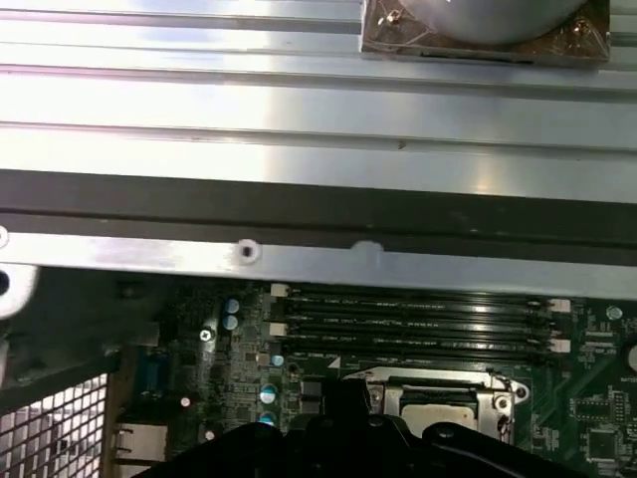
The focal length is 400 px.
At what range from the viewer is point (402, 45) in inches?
9.90

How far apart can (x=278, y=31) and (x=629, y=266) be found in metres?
0.253

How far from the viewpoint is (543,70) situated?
0.845ft

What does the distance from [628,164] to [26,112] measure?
0.396 meters

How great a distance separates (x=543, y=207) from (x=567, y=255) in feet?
0.034

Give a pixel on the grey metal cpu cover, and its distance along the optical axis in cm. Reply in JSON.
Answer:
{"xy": [393, 381], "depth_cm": 21.6}

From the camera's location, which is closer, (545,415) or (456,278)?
(456,278)

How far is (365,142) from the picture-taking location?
10.19 inches

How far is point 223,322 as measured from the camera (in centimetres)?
22.1

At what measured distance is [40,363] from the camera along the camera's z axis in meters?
0.113

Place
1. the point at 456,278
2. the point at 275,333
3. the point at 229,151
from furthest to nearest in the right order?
1. the point at 229,151
2. the point at 275,333
3. the point at 456,278

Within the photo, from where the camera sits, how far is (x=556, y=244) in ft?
0.245

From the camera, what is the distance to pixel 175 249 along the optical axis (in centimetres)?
7.6

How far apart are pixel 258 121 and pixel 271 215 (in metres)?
0.200

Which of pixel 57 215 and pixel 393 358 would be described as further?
pixel 393 358

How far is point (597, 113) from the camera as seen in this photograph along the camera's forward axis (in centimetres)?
25.6

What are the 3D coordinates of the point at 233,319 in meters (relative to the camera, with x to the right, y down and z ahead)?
(-0.045, 0.041, 0.214)

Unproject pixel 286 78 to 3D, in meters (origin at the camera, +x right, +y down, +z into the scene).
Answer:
(-0.020, -0.109, 0.260)
